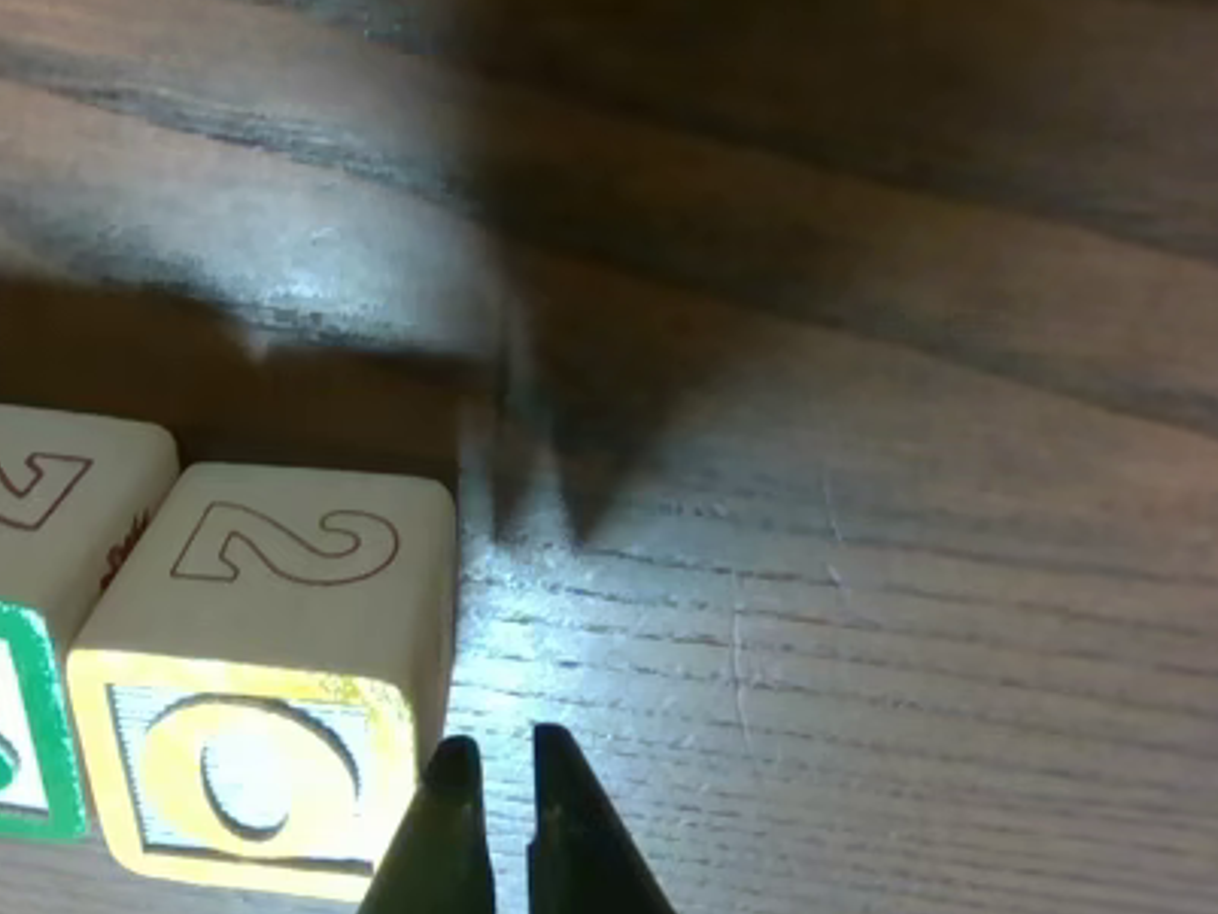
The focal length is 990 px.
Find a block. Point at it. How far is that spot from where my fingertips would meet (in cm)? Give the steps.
Where the fingertips would meet: pixel (474, 812), depth ≈ 9.5 cm
Block: pixel (259, 663), depth ≈ 8.0 cm
Forward = object depth - fingertip depth = 8.0 - 9.5 = -1.5 cm
Right of the fingertips ≈ -1.7 cm
Down from the fingertips ≈ -1.7 cm
Straight-line distance = √(forward² + right² + down²) = √((-1.5)² + (-1.7)² + (-1.7)²) = 2.8 cm
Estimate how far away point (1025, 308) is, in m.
0.090
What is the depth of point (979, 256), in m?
0.088
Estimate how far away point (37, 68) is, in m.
0.087
